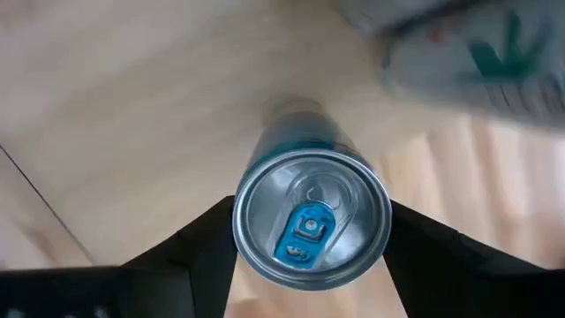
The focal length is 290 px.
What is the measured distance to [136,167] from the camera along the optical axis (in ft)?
0.739

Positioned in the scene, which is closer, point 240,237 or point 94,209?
point 240,237

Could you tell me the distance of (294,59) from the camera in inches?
8.13

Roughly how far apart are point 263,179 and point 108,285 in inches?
2.20

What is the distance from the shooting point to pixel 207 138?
0.221m

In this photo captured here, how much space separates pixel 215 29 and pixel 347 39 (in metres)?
0.093

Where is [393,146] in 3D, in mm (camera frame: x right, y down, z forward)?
(84, -10, 228)

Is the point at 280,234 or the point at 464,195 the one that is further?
the point at 464,195

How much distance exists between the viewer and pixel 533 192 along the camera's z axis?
11.51 inches

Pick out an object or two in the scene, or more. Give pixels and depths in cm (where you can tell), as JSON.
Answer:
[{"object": "blurred can", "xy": [477, 62]}, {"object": "blue-tabbed silver can", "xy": [311, 217], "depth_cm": 9.0}]

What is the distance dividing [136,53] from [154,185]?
101 millimetres

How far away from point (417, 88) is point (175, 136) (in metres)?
0.171

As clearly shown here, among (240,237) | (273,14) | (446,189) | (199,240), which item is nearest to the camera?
(199,240)

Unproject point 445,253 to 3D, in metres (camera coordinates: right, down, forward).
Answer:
(0.036, 0.022, 0.066)

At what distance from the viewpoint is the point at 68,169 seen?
0.732ft

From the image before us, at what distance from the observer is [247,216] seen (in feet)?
0.300

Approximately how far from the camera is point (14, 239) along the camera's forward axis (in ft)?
0.938

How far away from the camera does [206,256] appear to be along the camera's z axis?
0.067 metres
